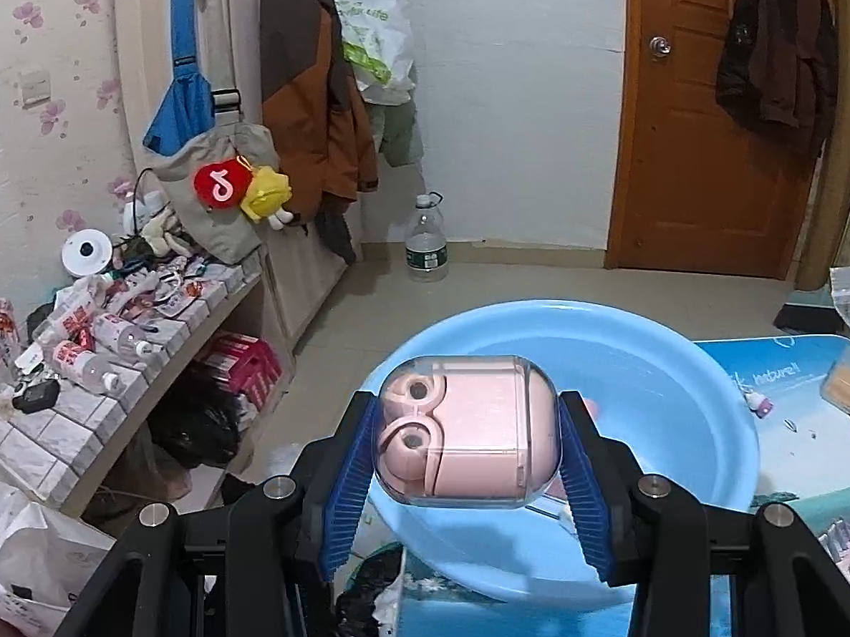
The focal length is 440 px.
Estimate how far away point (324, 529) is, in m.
0.067
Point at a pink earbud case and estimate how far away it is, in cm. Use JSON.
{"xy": [469, 429], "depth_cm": 10.1}
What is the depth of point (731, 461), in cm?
22.8
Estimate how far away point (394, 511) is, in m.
0.204
